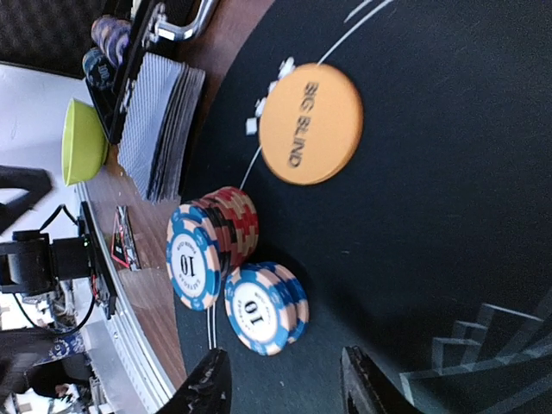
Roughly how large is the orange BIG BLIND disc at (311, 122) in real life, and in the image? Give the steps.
Real span ≈ 4.9 cm
Edge pixels: (292, 183), (330, 66)
Apparent span = √((330 - 292)² + (183 - 66)²) = 123 px
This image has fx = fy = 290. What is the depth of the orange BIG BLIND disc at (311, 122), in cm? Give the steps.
Depth = focal length · real span / apparent span = 290 · 4.9 / 123 = 11.6 cm
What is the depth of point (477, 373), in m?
0.072
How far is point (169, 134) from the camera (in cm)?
15.6
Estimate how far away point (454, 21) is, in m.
0.073
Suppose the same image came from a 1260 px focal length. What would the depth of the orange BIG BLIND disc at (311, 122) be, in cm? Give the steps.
Depth = focal length · real span / apparent span = 1260 · 4.9 / 123 = 50.2 cm
